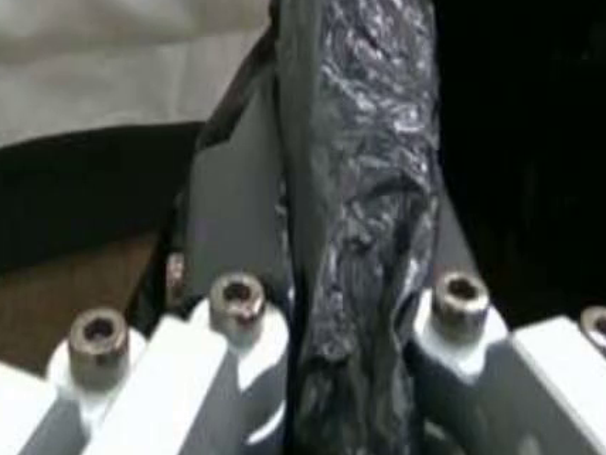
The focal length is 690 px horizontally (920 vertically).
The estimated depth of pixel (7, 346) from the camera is 55.7 cm.
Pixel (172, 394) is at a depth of 7.9 cm.
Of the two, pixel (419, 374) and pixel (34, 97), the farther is pixel (34, 97).
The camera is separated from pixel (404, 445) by 9.1 cm.
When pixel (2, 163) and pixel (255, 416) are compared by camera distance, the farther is pixel (2, 163).
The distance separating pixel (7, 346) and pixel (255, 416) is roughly 52.3 cm.
